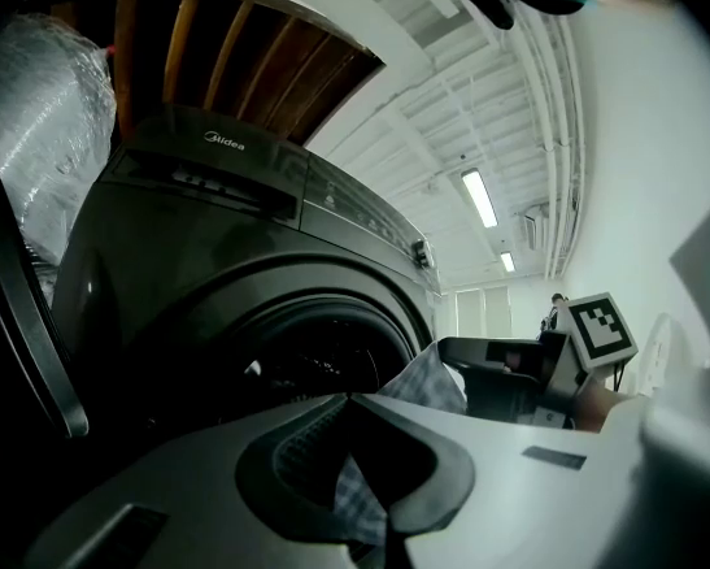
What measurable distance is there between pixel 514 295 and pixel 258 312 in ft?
21.03

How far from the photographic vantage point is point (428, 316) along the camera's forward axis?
36.3 centimetres

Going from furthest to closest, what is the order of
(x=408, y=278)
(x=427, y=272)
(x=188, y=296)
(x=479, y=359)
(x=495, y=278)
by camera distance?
(x=495, y=278)
(x=427, y=272)
(x=408, y=278)
(x=479, y=359)
(x=188, y=296)

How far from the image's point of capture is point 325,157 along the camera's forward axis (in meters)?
1.85

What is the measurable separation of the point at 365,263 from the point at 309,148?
2042 mm

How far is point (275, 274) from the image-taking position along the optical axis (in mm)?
176

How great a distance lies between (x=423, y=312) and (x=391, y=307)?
0.296 feet

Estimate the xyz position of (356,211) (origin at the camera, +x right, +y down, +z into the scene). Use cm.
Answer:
(0.2, -10.2, 26.6)

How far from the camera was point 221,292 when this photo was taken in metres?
0.14

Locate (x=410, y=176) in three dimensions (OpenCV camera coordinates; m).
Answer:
(0.711, -1.378, 2.311)

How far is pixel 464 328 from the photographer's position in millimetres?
5542

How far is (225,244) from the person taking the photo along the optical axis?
14.7cm

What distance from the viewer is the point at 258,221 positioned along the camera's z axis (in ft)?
0.56

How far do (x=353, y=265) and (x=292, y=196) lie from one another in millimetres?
108

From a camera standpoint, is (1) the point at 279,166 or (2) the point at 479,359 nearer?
(2) the point at 479,359

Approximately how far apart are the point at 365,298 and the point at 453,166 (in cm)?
260.5

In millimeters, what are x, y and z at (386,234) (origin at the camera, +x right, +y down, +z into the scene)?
(49, -79, 307)

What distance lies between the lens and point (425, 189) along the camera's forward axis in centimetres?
215.3

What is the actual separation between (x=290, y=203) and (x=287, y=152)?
0.07m

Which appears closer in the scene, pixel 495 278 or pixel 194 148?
pixel 194 148

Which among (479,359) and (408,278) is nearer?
(479,359)

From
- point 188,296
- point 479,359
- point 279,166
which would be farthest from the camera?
point 279,166

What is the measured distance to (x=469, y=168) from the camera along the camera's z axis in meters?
1.86
